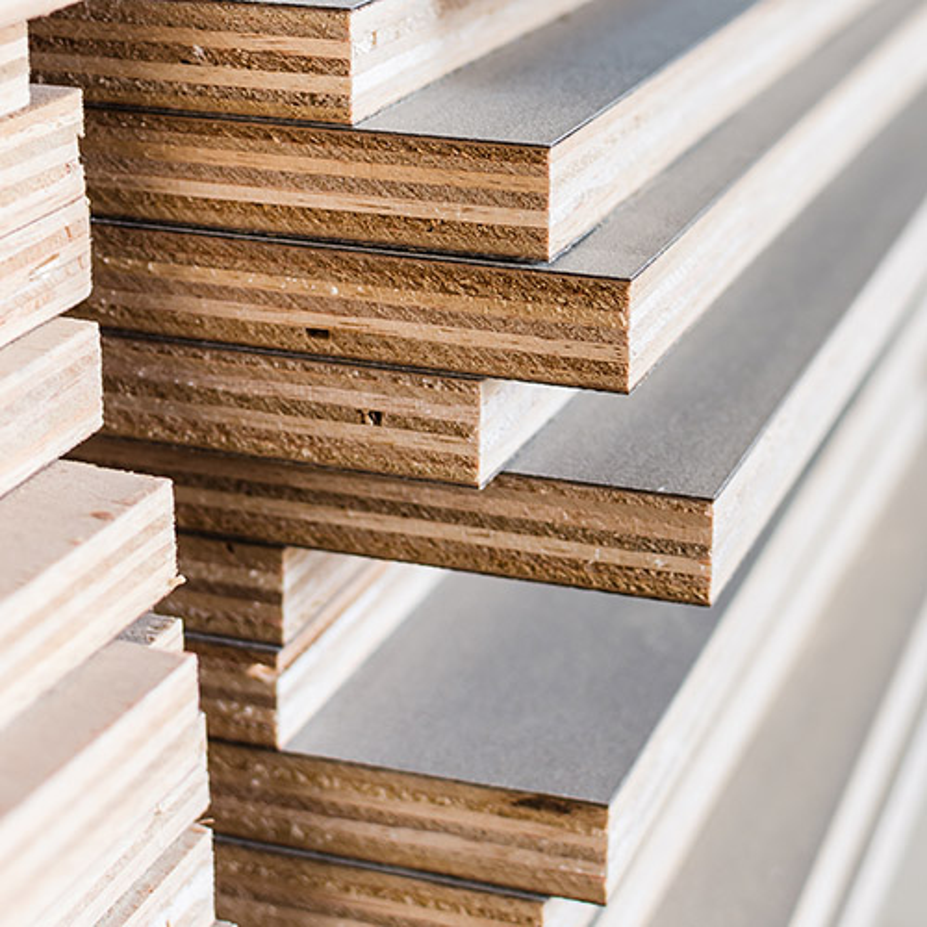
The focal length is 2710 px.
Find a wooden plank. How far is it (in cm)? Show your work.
Pixel: (319, 410)
Endpoints: (104, 384), (534, 432)
Size in the image = √((534 - 104)² + (432 - 384)²) = 433 px
Physical size ≈ 7.8 cm
Depth = focal length × physical size / size in the image = 2710 × 7.8 / 433 = 48.8 cm
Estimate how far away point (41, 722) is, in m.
0.404
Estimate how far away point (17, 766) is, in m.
0.393
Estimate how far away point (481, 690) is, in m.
0.572
